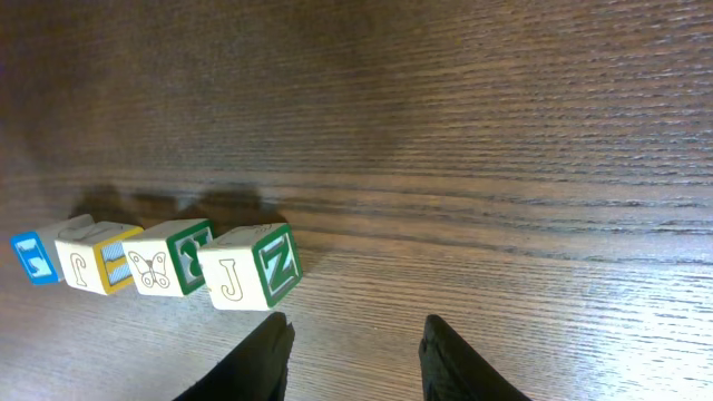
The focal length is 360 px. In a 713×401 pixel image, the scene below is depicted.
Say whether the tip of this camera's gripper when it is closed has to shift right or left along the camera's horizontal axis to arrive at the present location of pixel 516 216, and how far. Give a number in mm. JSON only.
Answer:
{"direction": "right", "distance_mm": 60}

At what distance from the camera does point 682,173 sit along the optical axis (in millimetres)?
112

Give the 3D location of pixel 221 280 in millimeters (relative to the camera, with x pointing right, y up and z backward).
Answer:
(-56, -34, -153)

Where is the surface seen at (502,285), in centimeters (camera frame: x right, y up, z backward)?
(5.9, -3.4, -14.2)

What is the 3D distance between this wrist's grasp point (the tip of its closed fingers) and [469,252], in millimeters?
69

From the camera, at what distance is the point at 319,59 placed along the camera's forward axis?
0.472 ft

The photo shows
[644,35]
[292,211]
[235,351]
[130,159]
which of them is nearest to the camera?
[235,351]

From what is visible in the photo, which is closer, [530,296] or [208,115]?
[530,296]

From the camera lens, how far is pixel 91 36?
184mm

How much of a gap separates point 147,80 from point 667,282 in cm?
23.3

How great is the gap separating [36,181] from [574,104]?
0.304 meters

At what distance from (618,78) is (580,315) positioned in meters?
0.084

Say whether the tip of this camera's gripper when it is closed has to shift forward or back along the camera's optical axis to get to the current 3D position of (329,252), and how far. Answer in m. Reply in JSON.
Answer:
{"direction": "forward", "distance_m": 0.072}

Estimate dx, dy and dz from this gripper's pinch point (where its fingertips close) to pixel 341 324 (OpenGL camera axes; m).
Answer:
(-0.006, -0.027, -0.082)

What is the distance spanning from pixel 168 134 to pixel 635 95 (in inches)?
7.67

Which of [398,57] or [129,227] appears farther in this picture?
[129,227]

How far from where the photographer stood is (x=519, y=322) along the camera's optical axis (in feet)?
0.471

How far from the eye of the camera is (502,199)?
13.3 centimetres

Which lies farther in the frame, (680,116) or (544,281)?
(544,281)

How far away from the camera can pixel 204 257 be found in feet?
0.501

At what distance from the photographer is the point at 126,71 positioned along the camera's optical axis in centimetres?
18.2

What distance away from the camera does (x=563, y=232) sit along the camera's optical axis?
129 mm

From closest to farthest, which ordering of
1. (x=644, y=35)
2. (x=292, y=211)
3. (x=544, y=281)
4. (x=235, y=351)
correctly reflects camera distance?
1. (x=235, y=351)
2. (x=644, y=35)
3. (x=544, y=281)
4. (x=292, y=211)

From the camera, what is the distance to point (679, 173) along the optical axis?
11.2cm

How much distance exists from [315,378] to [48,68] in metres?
0.228

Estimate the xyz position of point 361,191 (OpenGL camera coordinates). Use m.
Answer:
(0.003, 0.003, -0.153)

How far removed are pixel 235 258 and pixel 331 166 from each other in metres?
0.055
